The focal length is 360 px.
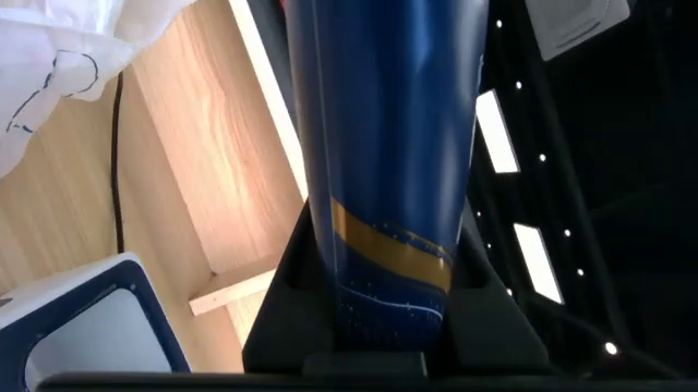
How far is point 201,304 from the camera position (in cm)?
39.4

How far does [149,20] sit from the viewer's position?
7.86 inches

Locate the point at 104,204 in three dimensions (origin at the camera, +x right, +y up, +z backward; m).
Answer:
(-0.208, -0.005, -0.304)

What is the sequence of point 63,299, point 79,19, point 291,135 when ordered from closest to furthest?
point 63,299, point 79,19, point 291,135

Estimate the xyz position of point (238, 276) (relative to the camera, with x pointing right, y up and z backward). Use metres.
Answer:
(-0.133, -0.095, -0.437)

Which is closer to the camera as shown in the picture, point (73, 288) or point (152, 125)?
point (73, 288)

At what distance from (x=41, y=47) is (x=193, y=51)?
0.345m

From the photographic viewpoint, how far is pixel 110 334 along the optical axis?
6.71 inches

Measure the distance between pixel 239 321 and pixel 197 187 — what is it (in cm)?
19.0

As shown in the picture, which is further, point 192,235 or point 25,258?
point 192,235

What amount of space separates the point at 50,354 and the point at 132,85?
15.86 inches

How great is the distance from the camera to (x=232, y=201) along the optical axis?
481 mm

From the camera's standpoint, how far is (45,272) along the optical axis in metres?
0.216

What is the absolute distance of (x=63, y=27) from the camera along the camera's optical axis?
177 mm

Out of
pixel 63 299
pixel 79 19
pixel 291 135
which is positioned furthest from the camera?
pixel 291 135

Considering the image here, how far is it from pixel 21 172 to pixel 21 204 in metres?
0.024

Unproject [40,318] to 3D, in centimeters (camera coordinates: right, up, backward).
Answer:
(-11.6, -4.5, -13.5)

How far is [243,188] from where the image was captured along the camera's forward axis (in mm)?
480

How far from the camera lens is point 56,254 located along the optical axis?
0.230 meters

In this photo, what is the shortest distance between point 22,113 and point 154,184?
0.260 m

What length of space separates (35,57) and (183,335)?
28.7cm

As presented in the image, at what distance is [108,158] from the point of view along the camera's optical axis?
33.4 cm

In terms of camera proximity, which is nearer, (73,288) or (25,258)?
(73,288)
